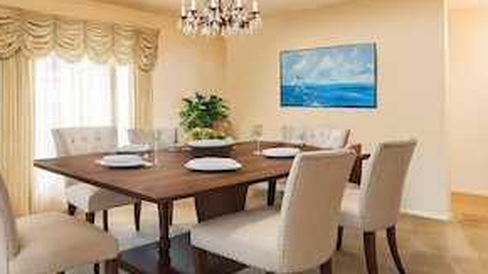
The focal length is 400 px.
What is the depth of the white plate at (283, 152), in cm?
280.1
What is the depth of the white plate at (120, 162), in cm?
245.0
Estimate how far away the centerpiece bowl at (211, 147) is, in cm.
294.1
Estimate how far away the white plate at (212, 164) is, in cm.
234.0
